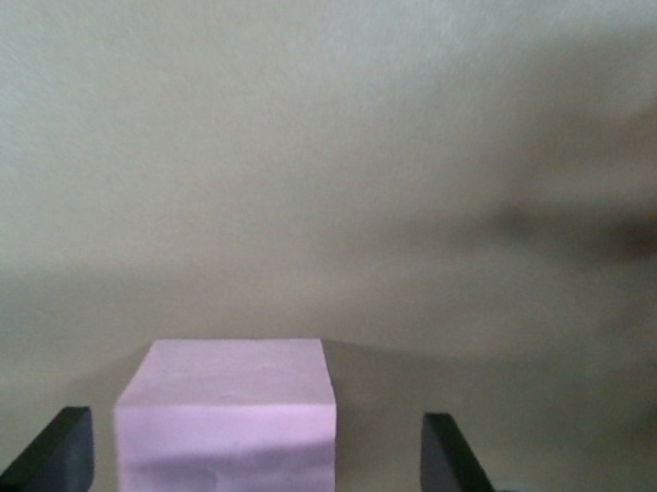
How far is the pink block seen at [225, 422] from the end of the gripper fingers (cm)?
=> 1.5 centimeters
